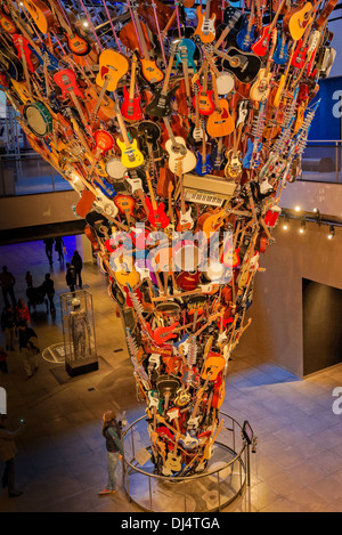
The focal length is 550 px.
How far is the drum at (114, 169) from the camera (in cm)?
443.0
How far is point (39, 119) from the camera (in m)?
4.434
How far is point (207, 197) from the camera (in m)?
4.402
